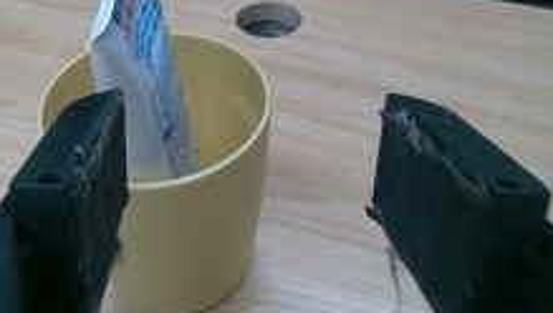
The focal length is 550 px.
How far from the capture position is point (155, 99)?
0.160 meters

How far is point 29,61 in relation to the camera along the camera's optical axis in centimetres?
37.0

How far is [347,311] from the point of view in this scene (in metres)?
0.254

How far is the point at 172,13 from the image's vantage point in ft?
1.365

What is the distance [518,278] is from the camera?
78 millimetres

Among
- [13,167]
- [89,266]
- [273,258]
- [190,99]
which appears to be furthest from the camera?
[13,167]

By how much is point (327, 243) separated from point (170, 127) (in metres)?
0.129

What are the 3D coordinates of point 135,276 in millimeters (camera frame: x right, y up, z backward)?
(-57, -48, -218)

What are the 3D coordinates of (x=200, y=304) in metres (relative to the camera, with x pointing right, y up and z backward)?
(-0.034, -0.064, -0.242)

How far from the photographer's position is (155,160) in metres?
0.175

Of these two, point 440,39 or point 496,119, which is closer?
point 496,119

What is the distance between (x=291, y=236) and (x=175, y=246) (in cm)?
9.4

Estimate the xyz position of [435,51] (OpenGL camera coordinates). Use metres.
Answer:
(0.107, 0.073, -0.388)

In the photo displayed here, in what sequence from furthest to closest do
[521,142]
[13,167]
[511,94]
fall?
[511,94] > [521,142] > [13,167]

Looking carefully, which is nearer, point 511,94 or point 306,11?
point 511,94

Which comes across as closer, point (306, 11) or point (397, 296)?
point (397, 296)

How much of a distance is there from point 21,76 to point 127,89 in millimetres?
254

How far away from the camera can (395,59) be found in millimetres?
381

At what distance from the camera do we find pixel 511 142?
1.079 feet

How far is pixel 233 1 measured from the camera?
1.409 ft

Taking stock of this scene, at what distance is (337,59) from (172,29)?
124 mm

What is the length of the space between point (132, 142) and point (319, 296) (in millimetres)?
129

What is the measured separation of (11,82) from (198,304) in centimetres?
21.9
